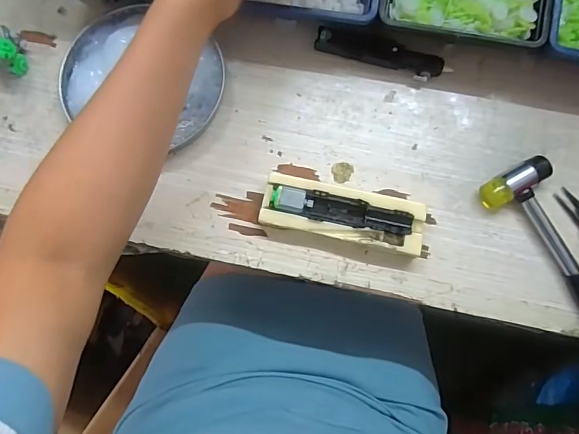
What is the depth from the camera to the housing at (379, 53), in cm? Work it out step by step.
Edge pixels: (317, 33), (444, 66)
Real size parallel to the image plane ≈ 12.3 cm
Size in the image = √((444 − 317)² + (66 − 33)²) = 131 px
Focal length ≈ 430 px
Depth = focal length × real size ÷ size in the image = 430 × 12.3 ÷ 131 = 40.4 cm
